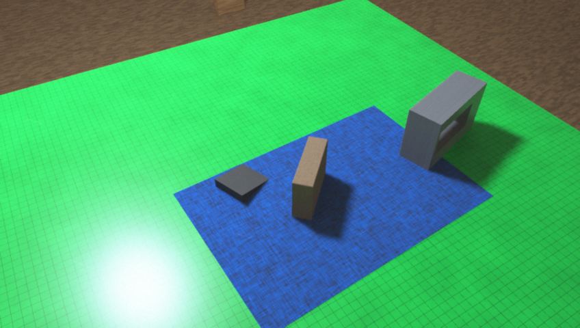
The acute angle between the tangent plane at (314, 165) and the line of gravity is 89°.
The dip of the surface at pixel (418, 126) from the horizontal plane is 90°.
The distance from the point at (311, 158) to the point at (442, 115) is 20 cm.
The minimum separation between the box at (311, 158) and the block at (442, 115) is 12 cm.
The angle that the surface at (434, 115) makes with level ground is 0°.
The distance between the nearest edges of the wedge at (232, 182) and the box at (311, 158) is 5 cm.
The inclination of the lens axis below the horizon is 44°.
